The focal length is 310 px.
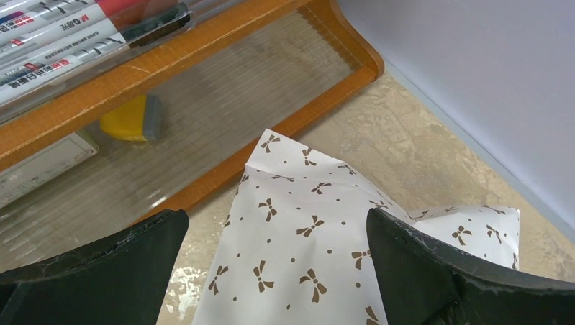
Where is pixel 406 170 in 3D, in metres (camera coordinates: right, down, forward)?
(0.137, 0.010, 0.357)

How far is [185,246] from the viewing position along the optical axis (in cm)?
30.2

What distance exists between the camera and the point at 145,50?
0.186m

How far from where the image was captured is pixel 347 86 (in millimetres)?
357

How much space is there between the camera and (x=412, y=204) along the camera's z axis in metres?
0.345

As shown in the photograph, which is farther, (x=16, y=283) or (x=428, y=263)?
(x=428, y=263)

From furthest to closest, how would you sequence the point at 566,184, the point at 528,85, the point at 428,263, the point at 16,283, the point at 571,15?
the point at 566,184, the point at 528,85, the point at 571,15, the point at 428,263, the point at 16,283

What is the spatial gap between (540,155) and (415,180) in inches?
5.61

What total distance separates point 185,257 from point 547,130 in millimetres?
394

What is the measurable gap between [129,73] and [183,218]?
9.3 centimetres

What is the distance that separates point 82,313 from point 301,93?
1.067 ft

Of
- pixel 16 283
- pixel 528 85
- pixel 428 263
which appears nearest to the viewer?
pixel 16 283

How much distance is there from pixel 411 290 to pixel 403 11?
1.185 feet

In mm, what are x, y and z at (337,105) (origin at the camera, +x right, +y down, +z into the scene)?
(58, -65, 355)

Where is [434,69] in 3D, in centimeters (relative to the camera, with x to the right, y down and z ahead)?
(18.3, -11.6, 38.5)

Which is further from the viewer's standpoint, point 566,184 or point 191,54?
point 566,184

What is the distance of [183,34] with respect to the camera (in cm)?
19.3

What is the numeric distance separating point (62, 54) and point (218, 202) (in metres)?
0.188

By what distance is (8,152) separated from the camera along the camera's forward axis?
0.157 meters

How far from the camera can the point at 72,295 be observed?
0.239ft

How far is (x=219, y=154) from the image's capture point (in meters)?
0.337

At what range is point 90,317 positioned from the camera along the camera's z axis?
79mm
